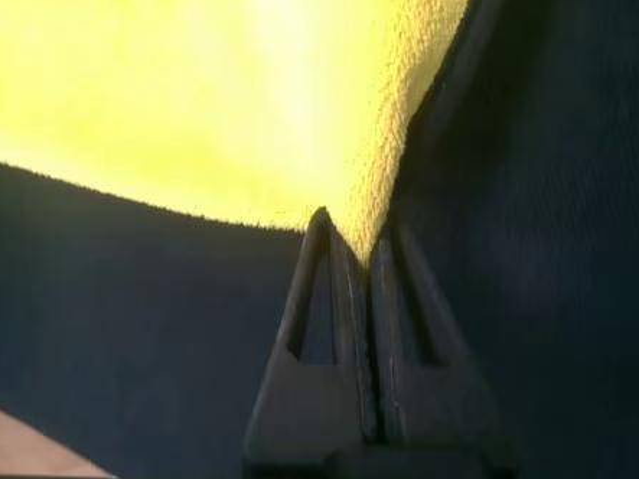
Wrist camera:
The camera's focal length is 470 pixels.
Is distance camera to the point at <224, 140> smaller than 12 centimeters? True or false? false
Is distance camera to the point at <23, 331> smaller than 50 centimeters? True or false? true
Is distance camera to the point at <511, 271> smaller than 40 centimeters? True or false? true
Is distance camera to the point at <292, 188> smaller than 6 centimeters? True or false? false
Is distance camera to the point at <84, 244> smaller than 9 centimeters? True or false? false
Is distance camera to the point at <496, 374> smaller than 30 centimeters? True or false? true
